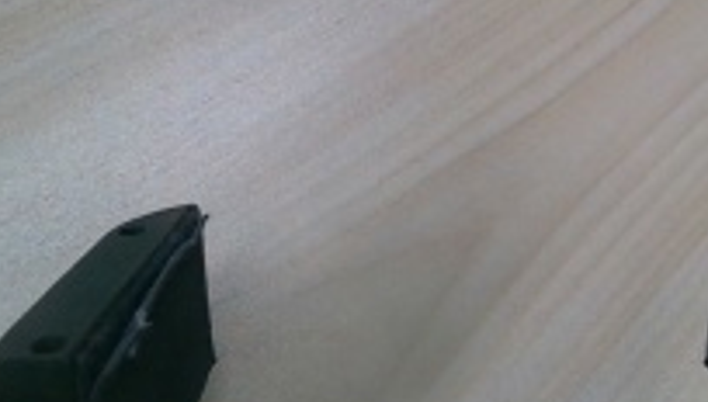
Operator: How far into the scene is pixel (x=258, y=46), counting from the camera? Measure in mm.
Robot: 135 millimetres
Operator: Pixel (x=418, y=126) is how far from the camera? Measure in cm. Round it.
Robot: 14 centimetres
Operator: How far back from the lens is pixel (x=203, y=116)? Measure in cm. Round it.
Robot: 13 centimetres
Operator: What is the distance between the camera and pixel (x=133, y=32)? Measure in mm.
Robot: 130 millimetres
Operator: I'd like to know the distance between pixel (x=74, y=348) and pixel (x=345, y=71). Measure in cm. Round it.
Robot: 8 centimetres
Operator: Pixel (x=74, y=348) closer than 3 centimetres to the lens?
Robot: no
